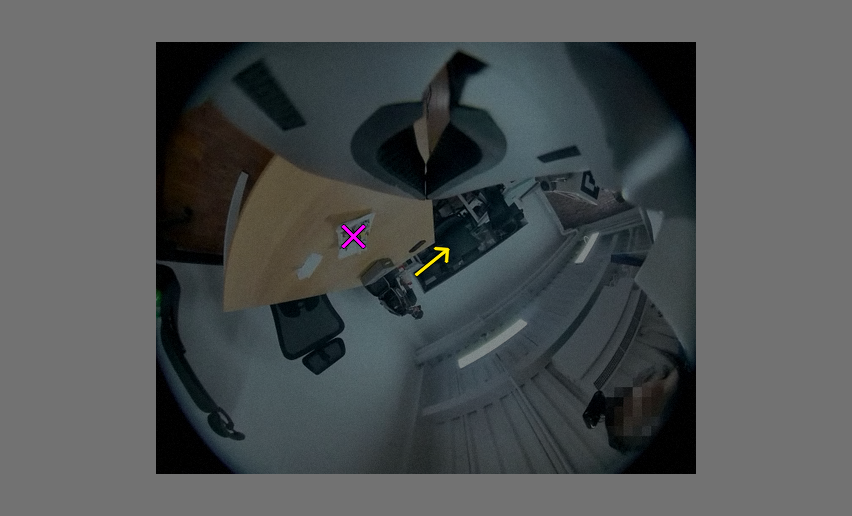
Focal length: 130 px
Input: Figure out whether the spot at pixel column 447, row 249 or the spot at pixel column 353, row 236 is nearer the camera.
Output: The spot at pixel column 353, row 236
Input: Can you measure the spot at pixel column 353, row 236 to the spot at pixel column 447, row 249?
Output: Roughly 2.15m
